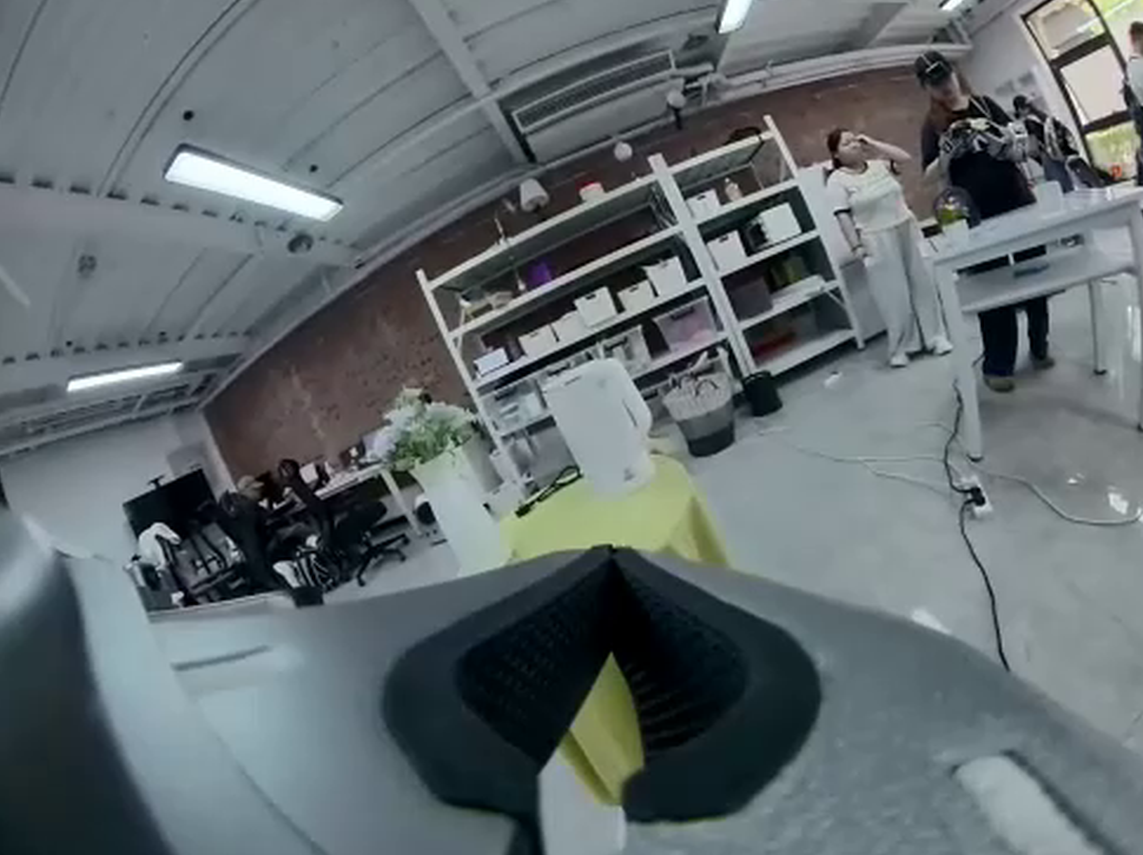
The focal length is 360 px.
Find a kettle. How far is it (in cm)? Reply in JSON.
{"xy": [599, 422], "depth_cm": 63.9}
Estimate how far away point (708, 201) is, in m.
2.341
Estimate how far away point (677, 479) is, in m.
0.632
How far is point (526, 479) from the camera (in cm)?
265.9
